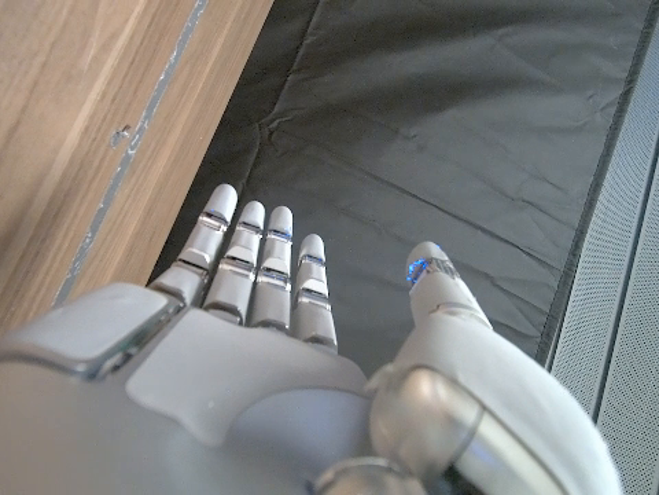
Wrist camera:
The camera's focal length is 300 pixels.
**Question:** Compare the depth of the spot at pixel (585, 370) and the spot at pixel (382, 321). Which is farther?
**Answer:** the spot at pixel (585, 370)

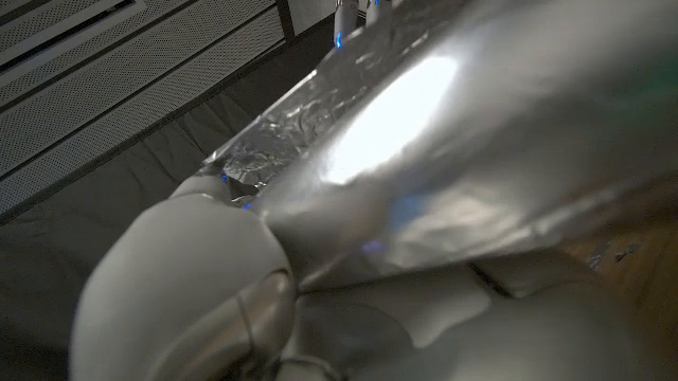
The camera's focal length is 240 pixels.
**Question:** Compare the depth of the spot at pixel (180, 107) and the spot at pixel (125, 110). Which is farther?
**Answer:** the spot at pixel (125, 110)

